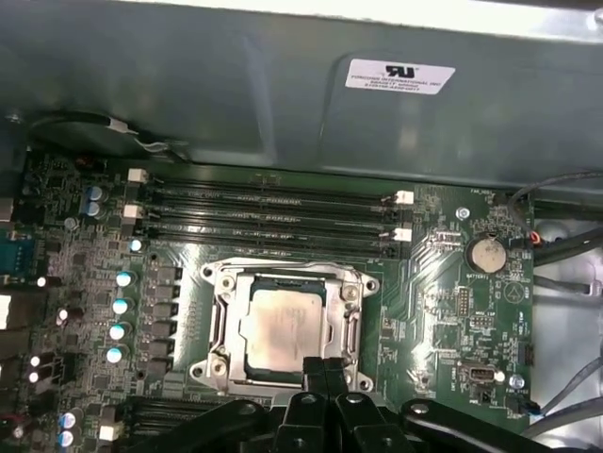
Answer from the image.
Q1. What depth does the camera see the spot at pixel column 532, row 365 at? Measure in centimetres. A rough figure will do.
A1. About 21 centimetres.

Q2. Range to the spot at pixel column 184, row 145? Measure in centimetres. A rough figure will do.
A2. About 21 centimetres.

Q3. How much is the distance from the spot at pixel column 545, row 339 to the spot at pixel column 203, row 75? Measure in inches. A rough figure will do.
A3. About 10 inches.

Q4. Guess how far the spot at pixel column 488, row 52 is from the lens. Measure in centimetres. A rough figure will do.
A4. About 10 centimetres.

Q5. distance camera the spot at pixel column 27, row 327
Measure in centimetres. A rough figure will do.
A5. About 20 centimetres.

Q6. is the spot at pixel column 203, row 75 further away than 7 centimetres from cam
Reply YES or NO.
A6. YES.

